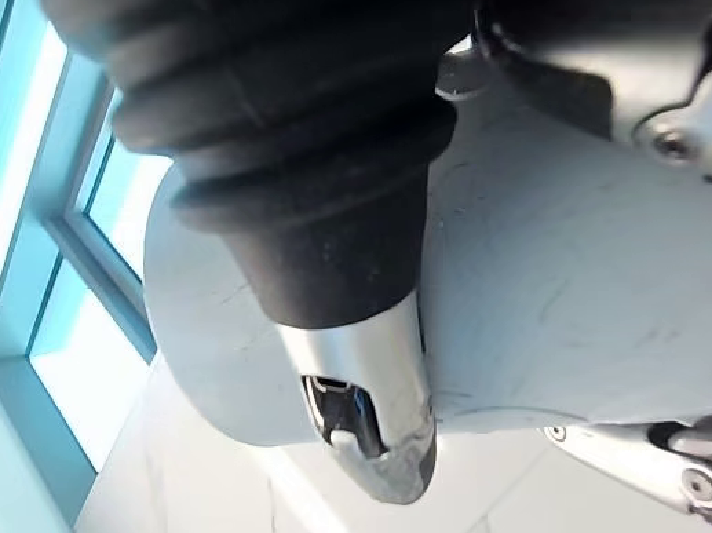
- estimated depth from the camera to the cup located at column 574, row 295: 6.9 centimeters
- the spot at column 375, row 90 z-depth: 5.0 centimeters
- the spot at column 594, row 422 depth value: 7.4 centimeters
